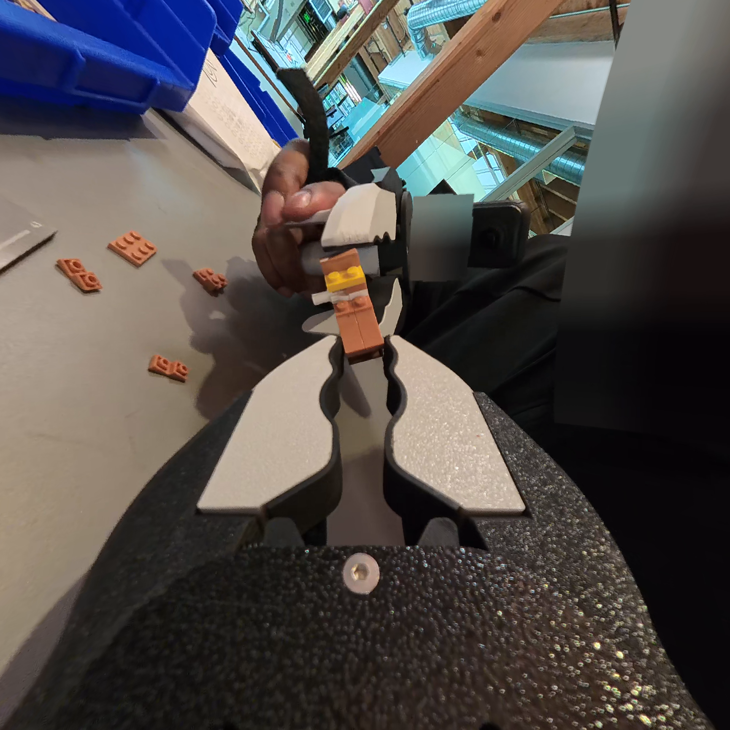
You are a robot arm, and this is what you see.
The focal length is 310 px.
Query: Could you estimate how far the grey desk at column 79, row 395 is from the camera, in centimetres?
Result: 11.7 cm
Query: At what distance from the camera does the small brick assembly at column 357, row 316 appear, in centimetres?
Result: 12.6 cm
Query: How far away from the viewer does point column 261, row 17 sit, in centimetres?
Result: 402.0 cm
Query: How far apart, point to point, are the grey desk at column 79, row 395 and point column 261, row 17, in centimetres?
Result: 613.8 cm
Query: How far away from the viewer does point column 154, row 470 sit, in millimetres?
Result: 123 mm
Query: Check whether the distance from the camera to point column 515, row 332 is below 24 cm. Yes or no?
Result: no
